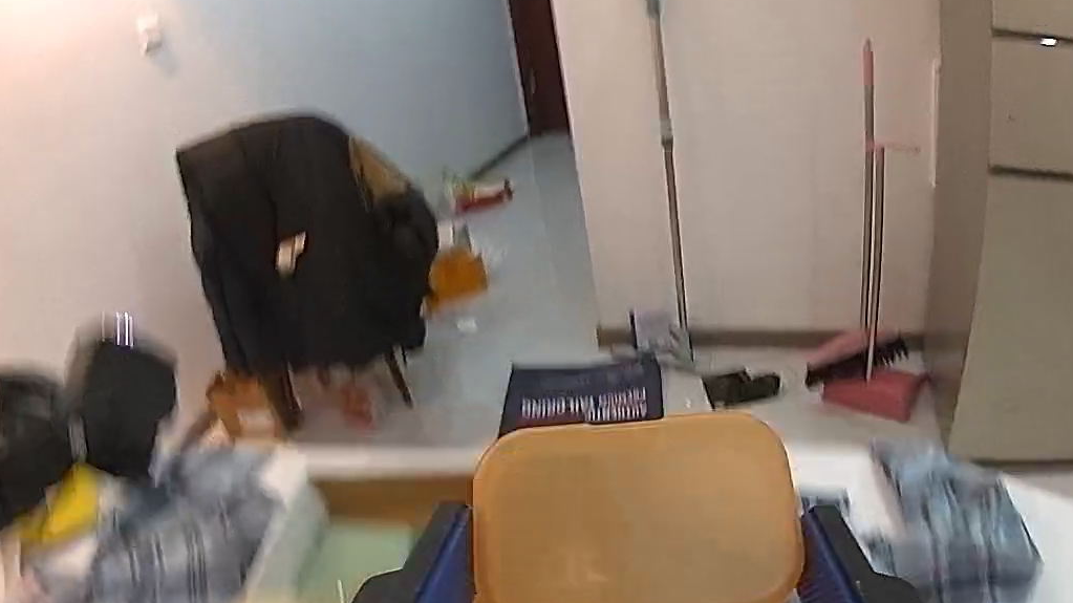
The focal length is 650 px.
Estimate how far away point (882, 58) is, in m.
1.333
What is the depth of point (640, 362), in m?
1.857
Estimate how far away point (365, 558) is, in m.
0.375
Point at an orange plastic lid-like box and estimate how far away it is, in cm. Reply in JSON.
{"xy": [653, 531], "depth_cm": 10.8}
